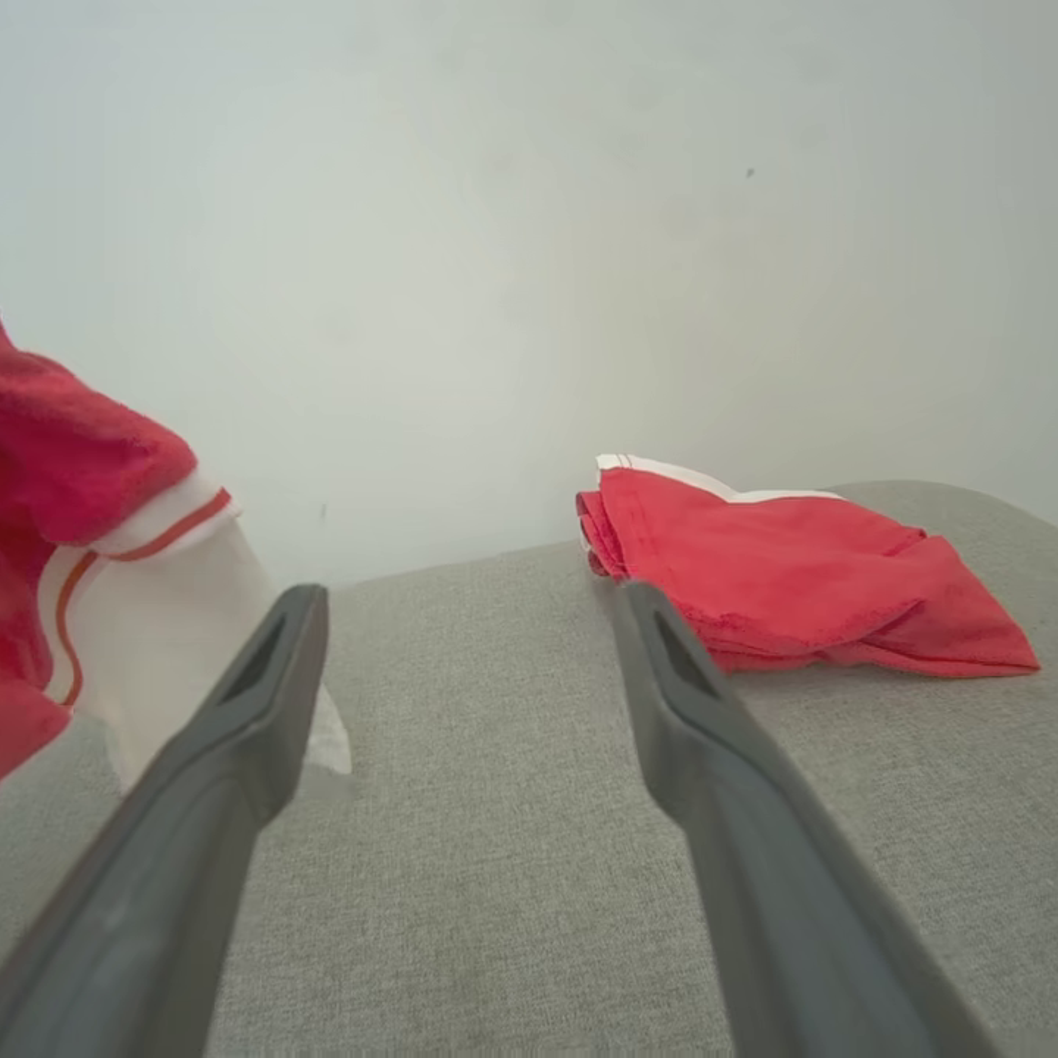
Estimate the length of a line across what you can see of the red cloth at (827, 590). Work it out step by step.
Actual size ≈ 17.1 cm
Edges: (589, 547), (1016, 625)
Size in the image = √((1016 − 589)² + (625 − 547)²) = 434 px
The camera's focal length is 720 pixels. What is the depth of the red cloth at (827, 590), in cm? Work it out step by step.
Distance = focal length × actual size / size in the image = 720 × 17.1 / 434 = 28.4 cm
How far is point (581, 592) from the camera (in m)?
0.376
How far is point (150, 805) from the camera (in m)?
0.070
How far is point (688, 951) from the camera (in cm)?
19.6
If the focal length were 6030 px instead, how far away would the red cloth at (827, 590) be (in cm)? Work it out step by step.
Distance = focal length × actual size / size in the image = 6030 × 17.1 / 434 = 237.6 cm
